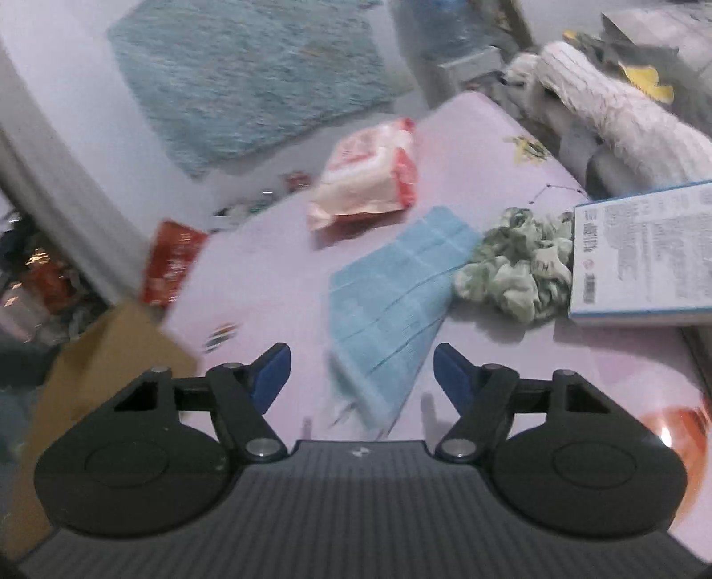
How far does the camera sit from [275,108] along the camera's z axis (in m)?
1.544

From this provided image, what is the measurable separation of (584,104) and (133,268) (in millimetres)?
1791

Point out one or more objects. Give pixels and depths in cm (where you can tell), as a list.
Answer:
- flat blue-and-white box (645, 250): 13.5 cm
- folded light-blue checked towel (396, 293)
- green scrunchie (520, 267)

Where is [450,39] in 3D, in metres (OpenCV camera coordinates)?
(0.363, -0.965, 1.103)

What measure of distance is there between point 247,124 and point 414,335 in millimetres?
1731

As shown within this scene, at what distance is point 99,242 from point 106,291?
0.871 feet

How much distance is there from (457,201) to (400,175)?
0.068 metres

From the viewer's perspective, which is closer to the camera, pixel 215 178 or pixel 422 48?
pixel 422 48

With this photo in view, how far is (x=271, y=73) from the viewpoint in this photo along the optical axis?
4.646ft

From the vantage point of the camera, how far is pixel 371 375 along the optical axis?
0.747 ft

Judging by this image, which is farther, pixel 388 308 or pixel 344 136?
pixel 344 136

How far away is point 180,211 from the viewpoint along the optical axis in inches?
65.45

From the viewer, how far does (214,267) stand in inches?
23.39

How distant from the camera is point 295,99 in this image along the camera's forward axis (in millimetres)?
1513

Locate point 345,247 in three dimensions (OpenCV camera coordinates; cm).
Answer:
(-2.0, -3.1, 39.4)

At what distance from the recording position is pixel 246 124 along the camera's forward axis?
1.596m

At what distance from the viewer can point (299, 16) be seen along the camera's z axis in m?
1.214

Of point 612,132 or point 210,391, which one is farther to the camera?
point 612,132
